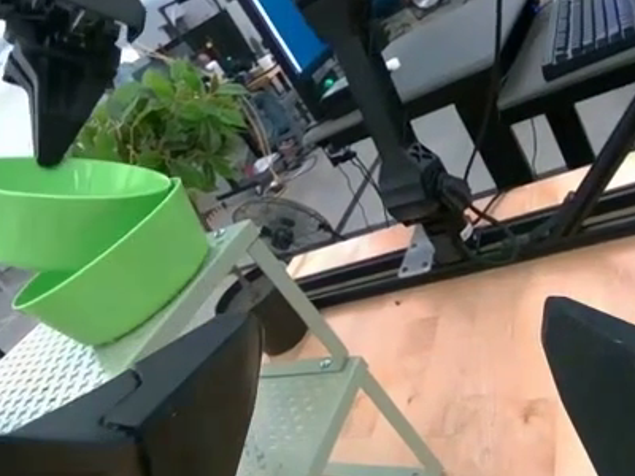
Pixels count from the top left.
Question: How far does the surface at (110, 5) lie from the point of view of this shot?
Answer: It's 30.3 centimetres away.

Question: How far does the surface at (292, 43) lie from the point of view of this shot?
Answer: It's 98.6 centimetres away.

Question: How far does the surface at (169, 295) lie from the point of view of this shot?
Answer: It's 30.5 centimetres away.

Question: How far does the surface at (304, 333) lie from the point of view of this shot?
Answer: It's 75.6 centimetres away.

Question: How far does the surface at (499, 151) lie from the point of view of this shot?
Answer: It's 89.1 centimetres away.

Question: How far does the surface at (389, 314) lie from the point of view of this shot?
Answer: It's 67.7 centimetres away.

